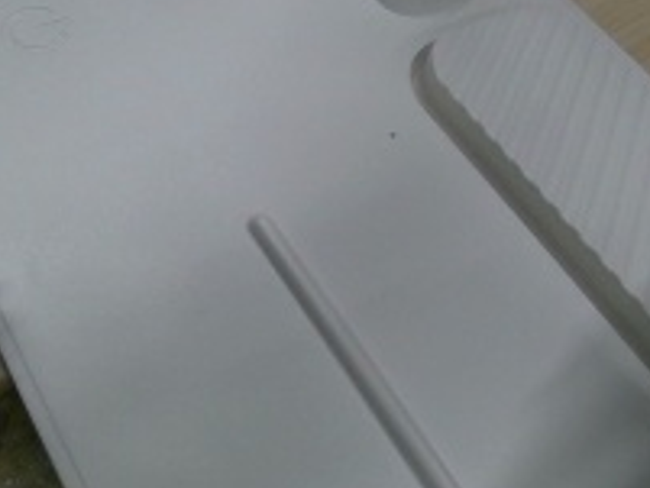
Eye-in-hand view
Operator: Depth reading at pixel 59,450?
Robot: Around 7.8 centimetres.
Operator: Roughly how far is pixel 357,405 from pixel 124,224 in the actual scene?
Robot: Around 3.7 centimetres.
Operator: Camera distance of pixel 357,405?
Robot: Around 8.4 centimetres.
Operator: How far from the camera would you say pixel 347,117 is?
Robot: Around 10.7 centimetres.
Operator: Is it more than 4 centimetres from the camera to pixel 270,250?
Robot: Yes.
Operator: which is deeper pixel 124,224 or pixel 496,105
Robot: Pixel 496,105.
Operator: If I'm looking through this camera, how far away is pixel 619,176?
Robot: Around 10.8 centimetres.
